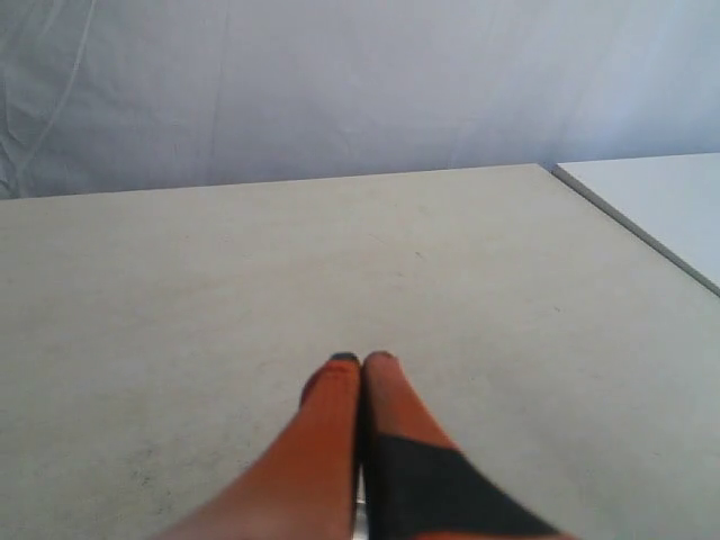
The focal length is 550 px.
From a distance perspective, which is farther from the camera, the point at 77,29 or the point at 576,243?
the point at 576,243

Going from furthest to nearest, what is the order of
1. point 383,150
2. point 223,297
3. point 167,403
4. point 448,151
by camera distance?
point 448,151, point 383,150, point 223,297, point 167,403

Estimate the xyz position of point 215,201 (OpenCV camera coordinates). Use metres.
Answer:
(-0.169, -0.051, 0.661)

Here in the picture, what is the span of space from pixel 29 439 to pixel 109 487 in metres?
0.065

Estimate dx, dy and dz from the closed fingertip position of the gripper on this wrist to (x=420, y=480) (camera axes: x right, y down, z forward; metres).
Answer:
(0.006, -0.002, -0.048)

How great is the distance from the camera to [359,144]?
0.938 metres

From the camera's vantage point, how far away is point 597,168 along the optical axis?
111.7cm

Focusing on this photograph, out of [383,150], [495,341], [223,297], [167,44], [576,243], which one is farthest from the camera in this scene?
[383,150]

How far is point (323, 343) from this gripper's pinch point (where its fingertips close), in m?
0.414

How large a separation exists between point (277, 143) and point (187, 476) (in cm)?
56.4

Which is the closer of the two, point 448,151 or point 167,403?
point 167,403

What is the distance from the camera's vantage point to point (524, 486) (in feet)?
1.519

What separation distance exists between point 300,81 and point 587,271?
0.489 meters

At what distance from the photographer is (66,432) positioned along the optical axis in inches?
15.31

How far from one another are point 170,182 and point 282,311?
1.179ft

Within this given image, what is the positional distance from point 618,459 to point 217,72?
0.635m

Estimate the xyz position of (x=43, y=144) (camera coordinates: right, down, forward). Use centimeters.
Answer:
(-38.2, -12.2, 68.1)

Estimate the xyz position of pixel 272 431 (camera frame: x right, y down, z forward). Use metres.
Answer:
(-0.067, 0.146, 0.436)

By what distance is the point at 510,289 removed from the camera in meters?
0.693

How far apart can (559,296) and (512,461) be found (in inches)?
11.35

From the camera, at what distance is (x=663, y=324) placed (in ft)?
2.386

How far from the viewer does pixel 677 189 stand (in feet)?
3.751

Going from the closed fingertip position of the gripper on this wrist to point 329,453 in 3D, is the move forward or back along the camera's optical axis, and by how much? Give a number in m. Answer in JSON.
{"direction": "back", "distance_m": 0.042}

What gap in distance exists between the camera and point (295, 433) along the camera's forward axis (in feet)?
0.271

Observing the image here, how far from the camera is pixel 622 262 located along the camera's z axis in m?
0.836

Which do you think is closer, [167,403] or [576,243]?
[167,403]

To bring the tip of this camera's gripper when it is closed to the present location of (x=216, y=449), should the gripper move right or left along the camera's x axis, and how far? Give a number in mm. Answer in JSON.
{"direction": "left", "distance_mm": 106}
